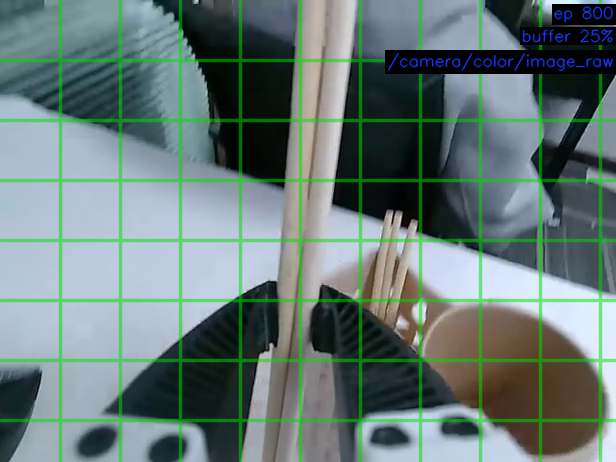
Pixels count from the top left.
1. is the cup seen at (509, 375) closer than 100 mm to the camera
no
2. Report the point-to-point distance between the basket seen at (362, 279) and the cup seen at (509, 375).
95 mm
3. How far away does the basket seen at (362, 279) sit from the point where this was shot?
271 mm
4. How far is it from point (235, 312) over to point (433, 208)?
561 mm
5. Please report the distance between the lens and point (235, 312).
119 mm
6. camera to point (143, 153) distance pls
656 mm
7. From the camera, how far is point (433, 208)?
642 mm
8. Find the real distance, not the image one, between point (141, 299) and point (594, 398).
391 mm
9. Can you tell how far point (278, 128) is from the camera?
632 mm
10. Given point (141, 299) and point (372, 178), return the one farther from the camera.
point (372, 178)
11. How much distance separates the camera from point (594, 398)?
182 mm
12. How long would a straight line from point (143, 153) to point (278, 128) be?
209 mm
